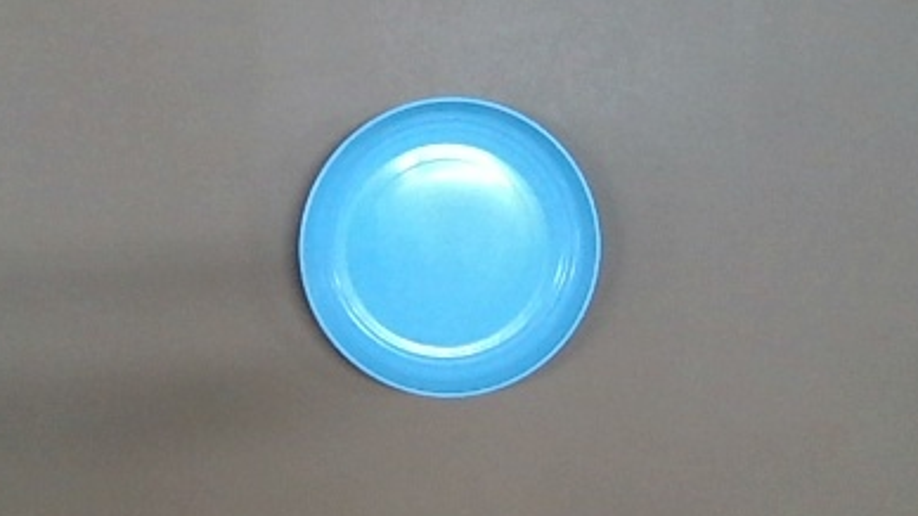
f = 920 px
(1) Would you mind estimating how wide the blue plate at pixel [450, 230] is, in inches?
Solution: 7.7 inches.
